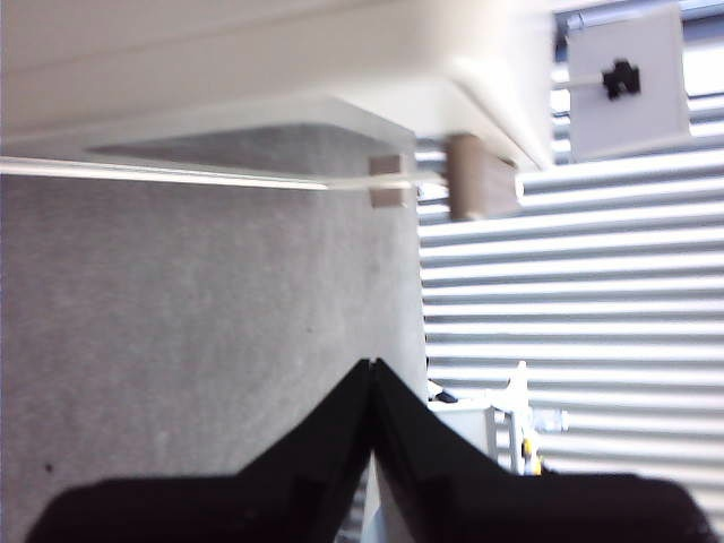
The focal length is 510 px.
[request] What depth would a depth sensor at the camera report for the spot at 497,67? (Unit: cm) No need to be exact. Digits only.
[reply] 10
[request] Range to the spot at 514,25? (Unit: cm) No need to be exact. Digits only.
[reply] 12
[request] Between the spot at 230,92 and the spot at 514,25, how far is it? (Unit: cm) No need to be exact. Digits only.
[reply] 7
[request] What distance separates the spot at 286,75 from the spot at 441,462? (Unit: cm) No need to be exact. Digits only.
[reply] 7
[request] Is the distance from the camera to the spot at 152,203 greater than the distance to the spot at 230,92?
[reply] Yes.
